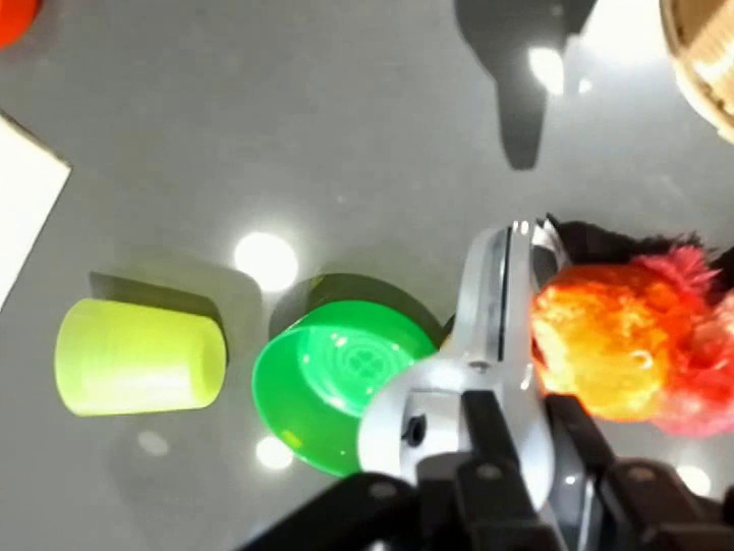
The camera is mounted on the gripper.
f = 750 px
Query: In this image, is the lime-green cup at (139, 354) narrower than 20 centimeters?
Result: yep
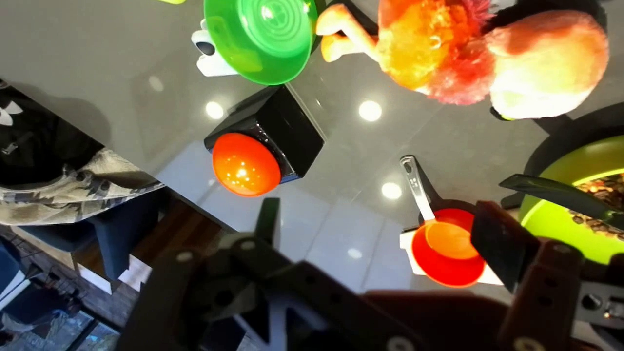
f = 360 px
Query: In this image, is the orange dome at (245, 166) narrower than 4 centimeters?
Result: nope
